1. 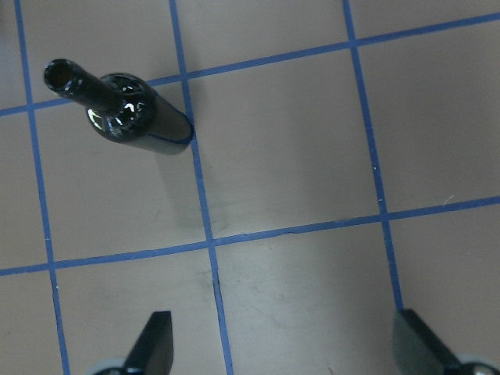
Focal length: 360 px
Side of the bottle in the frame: left.
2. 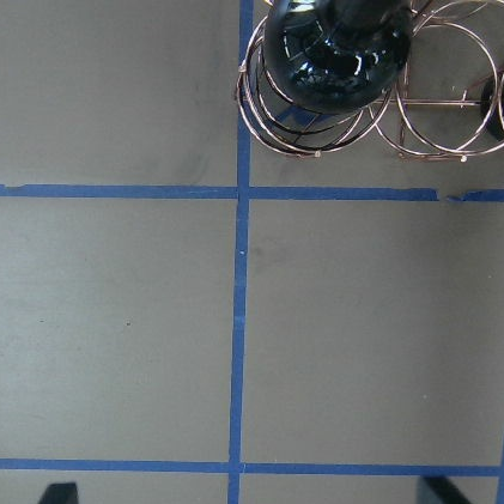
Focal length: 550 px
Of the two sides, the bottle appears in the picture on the right.
